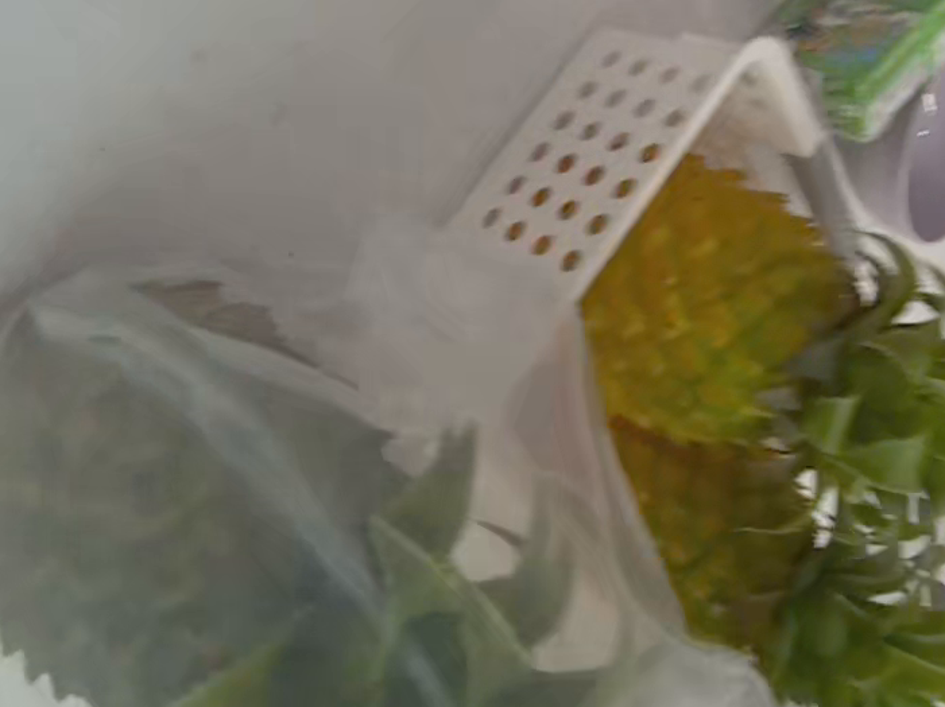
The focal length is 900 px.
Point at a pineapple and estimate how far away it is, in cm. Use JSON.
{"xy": [720, 287], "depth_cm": 30.6}
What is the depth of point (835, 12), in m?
0.43
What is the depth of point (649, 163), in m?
0.31
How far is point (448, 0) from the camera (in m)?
0.33
